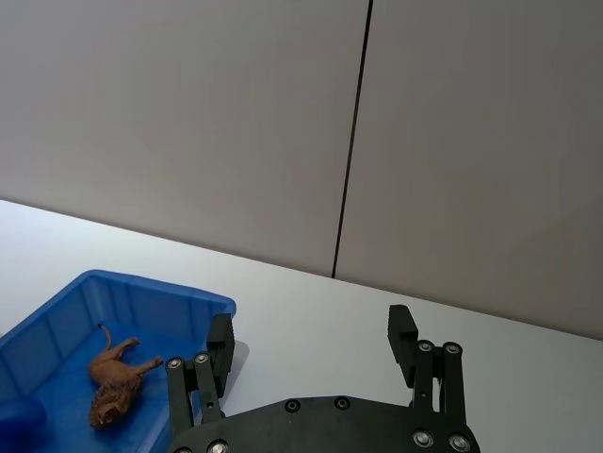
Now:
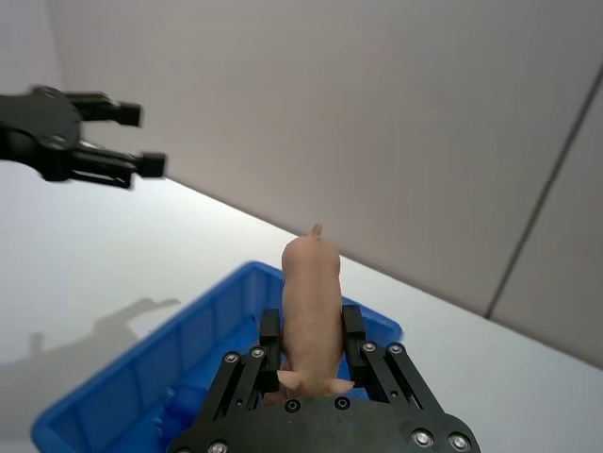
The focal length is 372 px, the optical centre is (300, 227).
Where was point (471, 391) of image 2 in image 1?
[314, 342]
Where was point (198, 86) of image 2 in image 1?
[14, 98]
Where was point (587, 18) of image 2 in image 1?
[341, 14]
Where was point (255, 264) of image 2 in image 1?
[93, 272]
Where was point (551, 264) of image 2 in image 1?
[367, 221]
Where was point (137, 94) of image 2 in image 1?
out of view
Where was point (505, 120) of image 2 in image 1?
[304, 103]
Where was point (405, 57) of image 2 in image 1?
[210, 53]
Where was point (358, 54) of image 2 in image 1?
[168, 54]
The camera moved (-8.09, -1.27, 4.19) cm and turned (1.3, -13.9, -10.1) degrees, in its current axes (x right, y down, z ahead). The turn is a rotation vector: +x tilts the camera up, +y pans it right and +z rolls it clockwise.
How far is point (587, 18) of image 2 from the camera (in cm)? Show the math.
Match in image 1: (341, 14)
Lens distortion: small
Without the rotation = (341, 14) rotated by (-1.3, 13.9, 10.1) degrees = (475, 30)
Parallax in x = 475 - 587 = -112 px
Pixels from centre = 475 - 300 = 175 px
Depth = (focal length * move right - pixels from centre * move ahead) / parallax = (372 * (-8.09) - 175 * 4.19) / (-112) = (-3009.48 - 733.25) / (-112) = -3742.73 / (-112) = 33.4 cm
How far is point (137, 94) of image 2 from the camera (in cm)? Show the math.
Match in image 1: out of view, so can't triangulate
Depth ~ 69.6 cm
